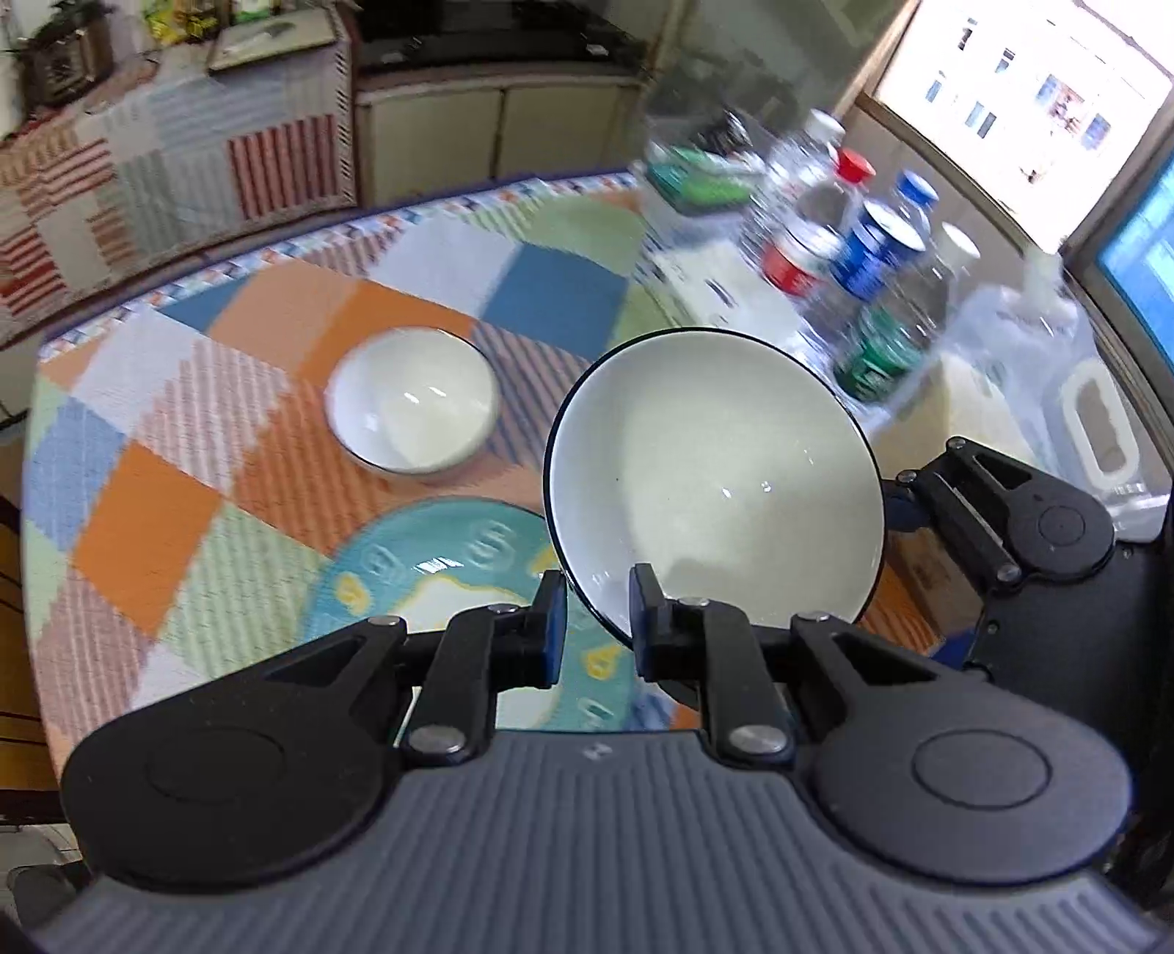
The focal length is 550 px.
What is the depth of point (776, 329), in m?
0.469
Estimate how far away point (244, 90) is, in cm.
76.0
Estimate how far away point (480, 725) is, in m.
0.064
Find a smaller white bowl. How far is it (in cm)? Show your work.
Location: (413, 398)
Endpoints: (412, 327), (412, 474)
Span in pixels = 474 - 327 = 147 px
True span ≈ 10.8 cm
Distance from the camera = focal length * true span / span in pixels = 550 * 10.8 / 147 = 40.4 cm
